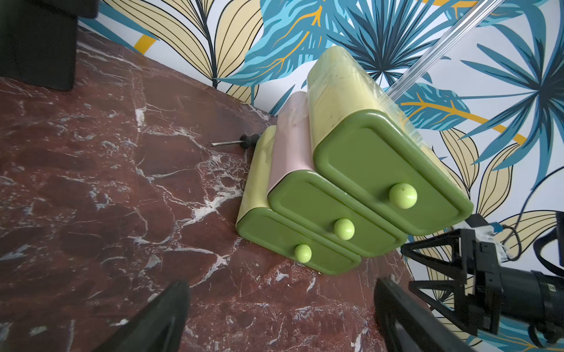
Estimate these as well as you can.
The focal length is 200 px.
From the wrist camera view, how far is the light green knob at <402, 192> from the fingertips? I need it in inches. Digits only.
5.7
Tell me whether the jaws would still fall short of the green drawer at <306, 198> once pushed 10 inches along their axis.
No
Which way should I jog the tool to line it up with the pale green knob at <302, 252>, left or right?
right
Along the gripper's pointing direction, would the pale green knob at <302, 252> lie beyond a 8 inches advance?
No
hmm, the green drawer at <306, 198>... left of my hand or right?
right
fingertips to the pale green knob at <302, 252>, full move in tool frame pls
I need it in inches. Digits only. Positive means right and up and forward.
(1.1, -4.4, 4.9)
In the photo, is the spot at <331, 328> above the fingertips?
No
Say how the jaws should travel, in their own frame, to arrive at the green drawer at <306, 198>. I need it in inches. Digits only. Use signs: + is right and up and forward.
(1.1, -1.2, 4.6)
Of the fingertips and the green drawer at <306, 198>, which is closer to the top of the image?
The green drawer at <306, 198>
